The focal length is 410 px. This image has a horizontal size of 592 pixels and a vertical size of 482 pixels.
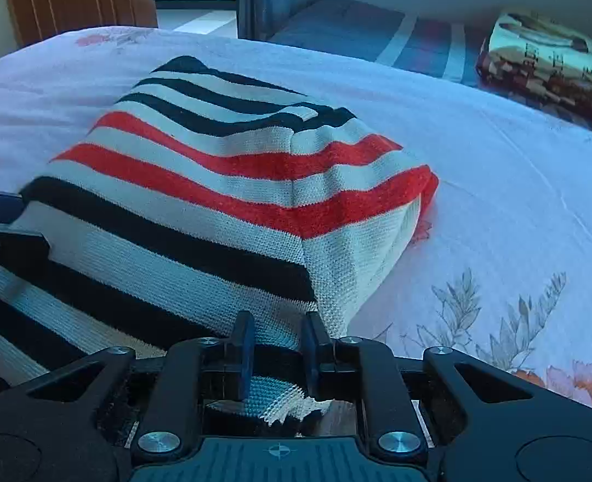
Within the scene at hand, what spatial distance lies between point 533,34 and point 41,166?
1.36m

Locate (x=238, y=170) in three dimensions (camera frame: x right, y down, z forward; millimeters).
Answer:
(-29, -35, 201)

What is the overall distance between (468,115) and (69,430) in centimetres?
33.1

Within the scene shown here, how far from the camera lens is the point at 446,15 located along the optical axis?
1.41m

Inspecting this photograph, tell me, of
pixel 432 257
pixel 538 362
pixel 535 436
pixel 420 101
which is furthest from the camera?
pixel 420 101

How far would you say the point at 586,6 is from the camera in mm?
1123

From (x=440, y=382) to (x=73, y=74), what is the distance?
428 mm

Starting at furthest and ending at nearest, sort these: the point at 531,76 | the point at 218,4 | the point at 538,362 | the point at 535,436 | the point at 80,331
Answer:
the point at 218,4 > the point at 531,76 > the point at 538,362 > the point at 80,331 > the point at 535,436

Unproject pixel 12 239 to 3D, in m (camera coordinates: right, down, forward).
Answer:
(-0.116, 0.000, 0.139)

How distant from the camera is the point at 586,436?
4.8 centimetres

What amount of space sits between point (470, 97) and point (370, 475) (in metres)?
0.35

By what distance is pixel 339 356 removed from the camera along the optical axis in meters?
0.10

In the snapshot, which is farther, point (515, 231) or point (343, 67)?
point (343, 67)

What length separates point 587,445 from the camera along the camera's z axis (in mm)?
47

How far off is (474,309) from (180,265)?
0.423 ft

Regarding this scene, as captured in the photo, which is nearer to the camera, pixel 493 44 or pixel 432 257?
pixel 432 257

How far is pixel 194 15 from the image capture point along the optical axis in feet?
9.60

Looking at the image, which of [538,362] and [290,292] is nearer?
[290,292]

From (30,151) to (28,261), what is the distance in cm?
15.5

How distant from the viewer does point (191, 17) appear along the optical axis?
2882 millimetres

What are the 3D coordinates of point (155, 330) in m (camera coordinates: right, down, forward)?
(-0.043, 0.028, 0.120)

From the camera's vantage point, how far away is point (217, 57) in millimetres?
374

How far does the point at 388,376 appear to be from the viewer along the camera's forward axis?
0.08m
